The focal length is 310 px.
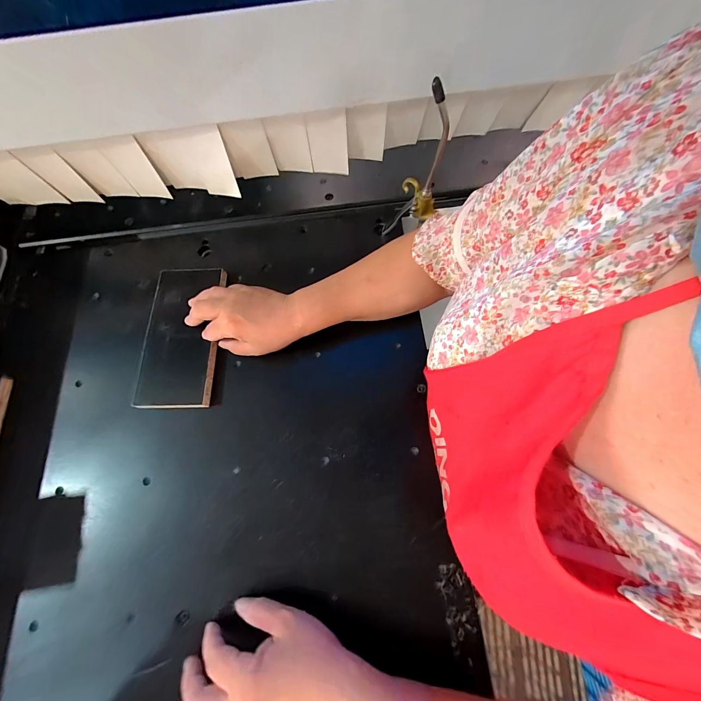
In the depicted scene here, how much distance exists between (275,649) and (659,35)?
0.688 m

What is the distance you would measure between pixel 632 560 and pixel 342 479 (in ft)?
0.843

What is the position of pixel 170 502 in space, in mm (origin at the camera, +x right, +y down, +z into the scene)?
(-210, 178, 365)

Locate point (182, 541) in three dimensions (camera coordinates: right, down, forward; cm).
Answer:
(-18.8, 21.4, 34.9)

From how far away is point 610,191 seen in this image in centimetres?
17.3

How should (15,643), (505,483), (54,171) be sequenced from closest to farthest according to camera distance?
(505,483)
(15,643)
(54,171)

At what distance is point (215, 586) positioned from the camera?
327 millimetres

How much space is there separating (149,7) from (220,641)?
52.8 centimetres

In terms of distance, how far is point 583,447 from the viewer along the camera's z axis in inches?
6.55

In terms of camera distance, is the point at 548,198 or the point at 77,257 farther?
the point at 77,257

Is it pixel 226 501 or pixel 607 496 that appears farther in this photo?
pixel 226 501

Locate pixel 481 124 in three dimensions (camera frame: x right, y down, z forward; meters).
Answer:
(0.187, -0.321, 0.445)

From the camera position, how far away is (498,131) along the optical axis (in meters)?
0.470

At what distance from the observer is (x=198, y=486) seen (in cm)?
36.5

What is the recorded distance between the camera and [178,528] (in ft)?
1.166

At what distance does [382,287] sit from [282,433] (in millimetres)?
209

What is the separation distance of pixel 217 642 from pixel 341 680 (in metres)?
0.116

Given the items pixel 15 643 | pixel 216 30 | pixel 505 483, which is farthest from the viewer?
pixel 15 643

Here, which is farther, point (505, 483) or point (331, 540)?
point (331, 540)

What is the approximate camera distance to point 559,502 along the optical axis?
183mm

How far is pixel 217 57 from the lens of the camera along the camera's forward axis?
26.3cm

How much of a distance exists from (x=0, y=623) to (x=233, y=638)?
452 millimetres

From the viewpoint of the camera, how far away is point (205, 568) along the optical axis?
33.5 centimetres
